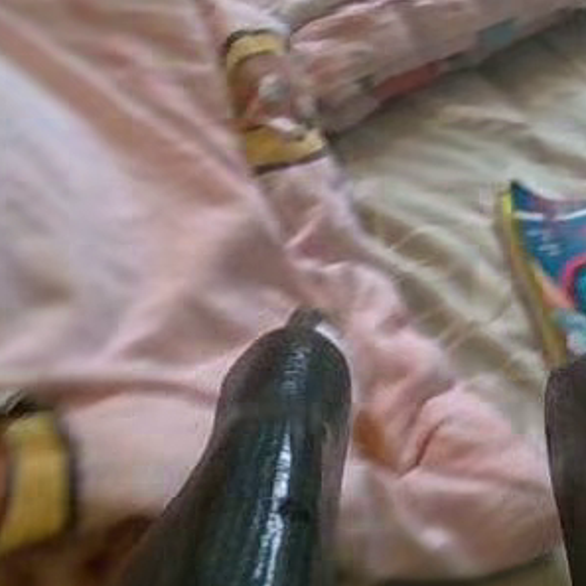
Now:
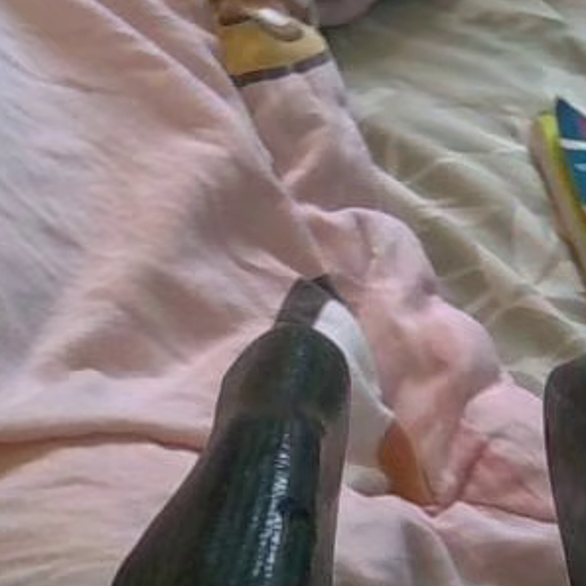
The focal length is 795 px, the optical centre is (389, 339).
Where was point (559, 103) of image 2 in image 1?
[513, 185]
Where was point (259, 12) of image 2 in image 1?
[272, 122]
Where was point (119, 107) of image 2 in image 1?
[168, 188]
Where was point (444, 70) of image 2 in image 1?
[426, 163]
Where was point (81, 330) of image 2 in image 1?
[140, 334]
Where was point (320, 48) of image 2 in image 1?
[318, 147]
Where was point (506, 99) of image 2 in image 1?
[475, 184]
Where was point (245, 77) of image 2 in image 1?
[261, 169]
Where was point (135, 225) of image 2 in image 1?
[177, 267]
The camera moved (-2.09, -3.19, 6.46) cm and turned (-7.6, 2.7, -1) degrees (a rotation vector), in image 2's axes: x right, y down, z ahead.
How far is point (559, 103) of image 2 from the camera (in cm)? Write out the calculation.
Match in image 1: (513, 185)
Lens distortion: small
Corrected for the turn = (513, 185) rotated by (7.6, -2.7, 1) degrees = (482, 75)
Parallax in x = 482 - 559 = -77 px
Pixels from centre = 482 - 389 = 93 px
Depth = (focal length × move right - pixels from centre × move ahead) / parallax = (795 × (-2.09) - 93 × 6.46) / (-77) = (-1661.55 - 600.78) / (-77) = -2262.33 / (-77) = 29.4 cm
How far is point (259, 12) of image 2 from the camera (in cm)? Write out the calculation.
Match in image 1: (272, 122)
Lens distortion: small
Corrected for the turn = (272, 122) rotated by (7.6, -2.7, 1) degrees = (232, -1)
Parallax in x = 232 - 259 = -27 px
Pixels from centre = 232 - 389 = -157 px
Depth = (focal length × move right - pixels from centre × move ahead) / parallax = (795 × (-2.09) - (-157) × 6.46) / (-27) = (-1661.55 - (-1014.22)) / (-27) = -647.33 / (-27) = 24.0 cm
